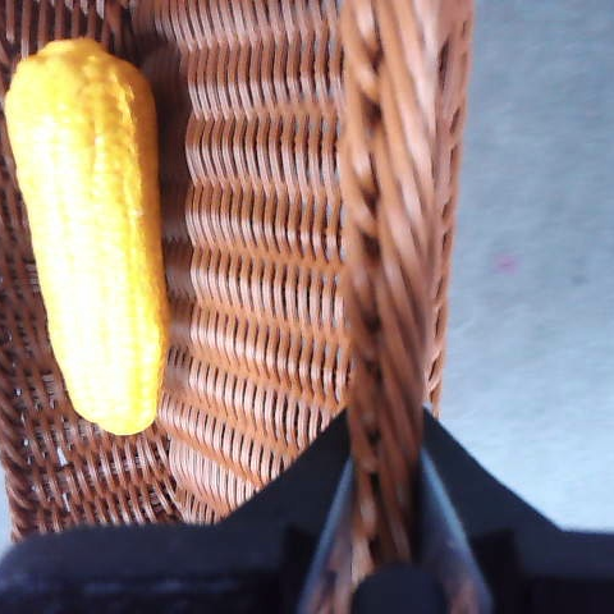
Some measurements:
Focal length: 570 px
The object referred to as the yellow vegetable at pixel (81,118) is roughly 14 centimetres long.
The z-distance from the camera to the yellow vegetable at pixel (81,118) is 19 centimetres.
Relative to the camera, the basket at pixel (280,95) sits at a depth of 18 centimetres.
